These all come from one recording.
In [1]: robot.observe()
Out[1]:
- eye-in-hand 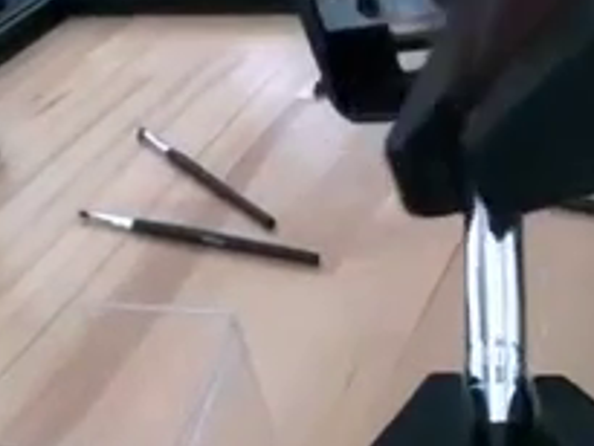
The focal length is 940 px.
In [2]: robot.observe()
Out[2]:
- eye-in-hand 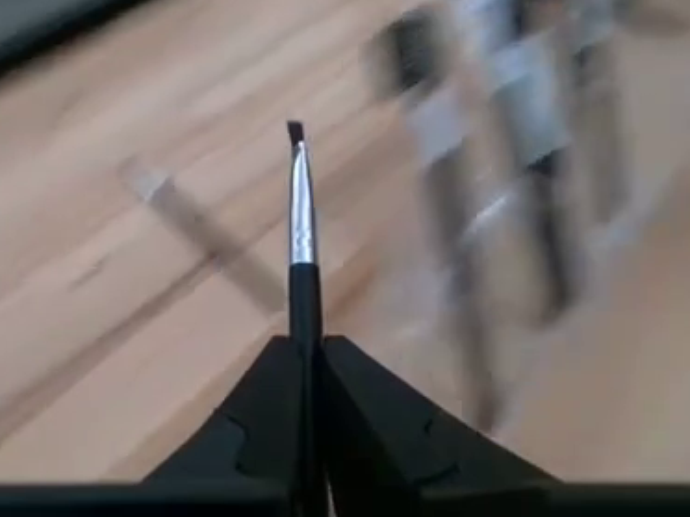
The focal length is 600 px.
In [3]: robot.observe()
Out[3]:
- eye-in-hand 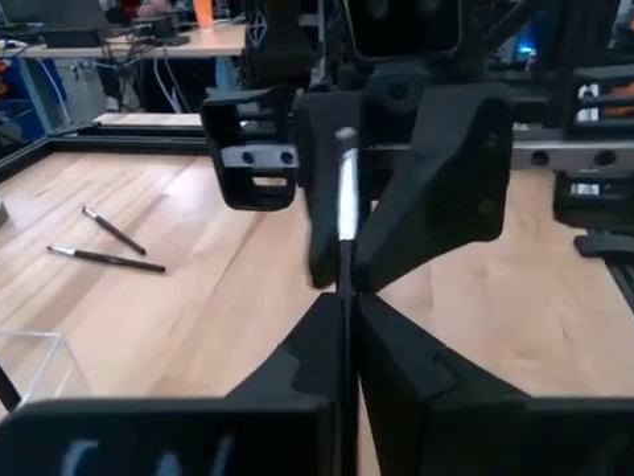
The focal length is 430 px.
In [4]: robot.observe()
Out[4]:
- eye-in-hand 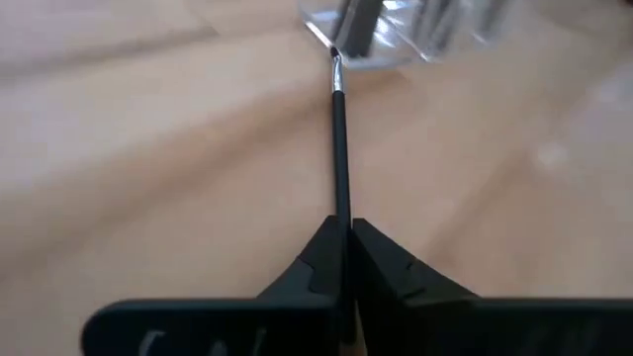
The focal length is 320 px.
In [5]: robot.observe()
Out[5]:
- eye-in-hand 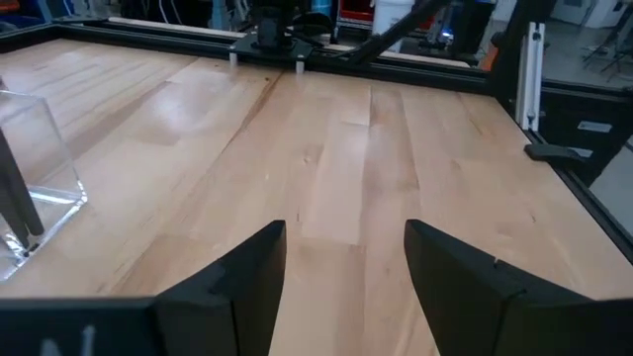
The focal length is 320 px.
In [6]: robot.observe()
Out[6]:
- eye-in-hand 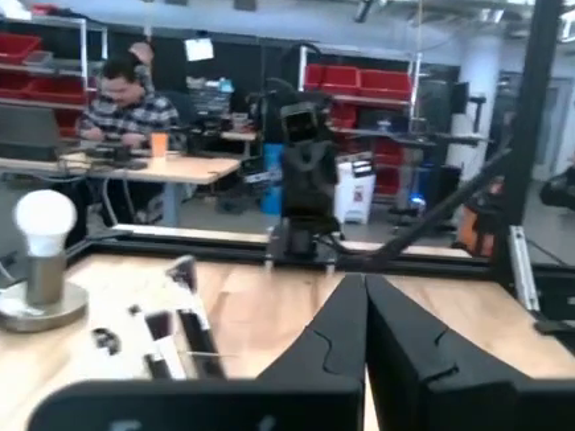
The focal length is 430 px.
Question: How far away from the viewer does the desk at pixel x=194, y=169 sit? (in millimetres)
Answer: The estimated depth of the desk at pixel x=194, y=169 from the camera is 2102 mm.

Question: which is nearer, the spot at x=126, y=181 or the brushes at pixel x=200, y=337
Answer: In the depth comparison of the spot at x=126, y=181 and the brushes at pixel x=200, y=337, the closer one is the brushes at pixel x=200, y=337.

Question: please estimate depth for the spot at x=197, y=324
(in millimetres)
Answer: From the lens, the spot at x=197, y=324 is about 382 mm away.

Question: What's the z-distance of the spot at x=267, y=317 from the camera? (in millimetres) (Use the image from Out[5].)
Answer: The distance between the lens and the spot at x=267, y=317 is 83 mm.

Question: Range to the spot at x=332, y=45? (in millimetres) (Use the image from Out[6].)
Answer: Relative to the camera, the spot at x=332, y=45 sits at a depth of 4159 mm.

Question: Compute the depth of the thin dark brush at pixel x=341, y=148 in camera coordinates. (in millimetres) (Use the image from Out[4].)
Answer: The z-distance from the camera to the thin dark brush at pixel x=341, y=148 is 113 mm.

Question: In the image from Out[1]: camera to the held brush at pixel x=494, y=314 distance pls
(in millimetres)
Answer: The distance from the camera to the held brush at pixel x=494, y=314 is 107 mm.

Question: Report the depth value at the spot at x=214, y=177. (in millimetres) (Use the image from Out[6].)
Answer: The spot at x=214, y=177 has a depth from the camera of 2010 mm.

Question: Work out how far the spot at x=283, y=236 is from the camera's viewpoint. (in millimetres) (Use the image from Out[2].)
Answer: The spot at x=283, y=236 is at a depth of 302 mm.

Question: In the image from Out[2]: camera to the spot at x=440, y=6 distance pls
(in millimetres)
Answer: The depth at the spot at x=440, y=6 is 447 mm.

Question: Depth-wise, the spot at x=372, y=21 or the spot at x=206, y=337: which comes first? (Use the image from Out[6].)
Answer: Comparing the spot at x=372, y=21 and the spot at x=206, y=337, the smaller distance from the camera belongs to the spot at x=206, y=337.

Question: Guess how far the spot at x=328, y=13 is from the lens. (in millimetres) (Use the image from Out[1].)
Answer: The camera is separated from the spot at x=328, y=13 by 210 mm.

